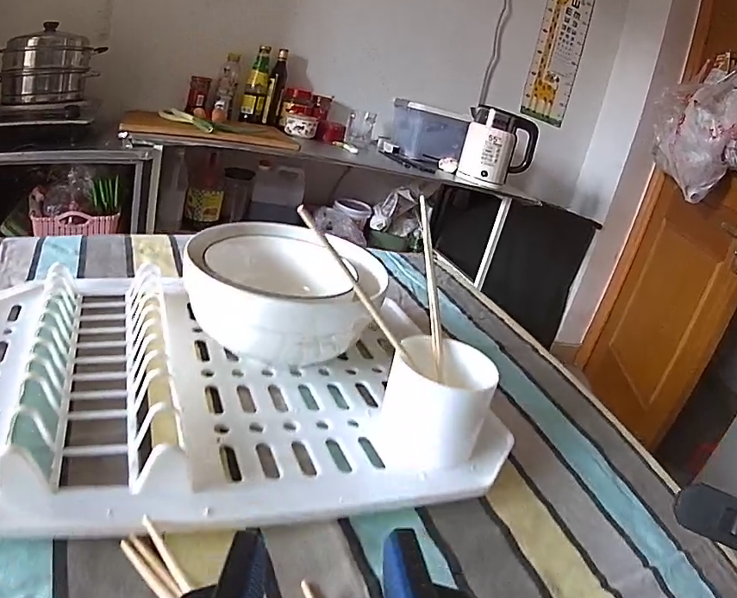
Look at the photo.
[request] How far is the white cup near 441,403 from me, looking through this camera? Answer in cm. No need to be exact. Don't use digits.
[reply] Thirty centimetres.
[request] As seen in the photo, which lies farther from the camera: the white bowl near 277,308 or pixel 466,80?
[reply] Pixel 466,80.
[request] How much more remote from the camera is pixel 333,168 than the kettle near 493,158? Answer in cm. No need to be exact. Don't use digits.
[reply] Thirty centimetres.
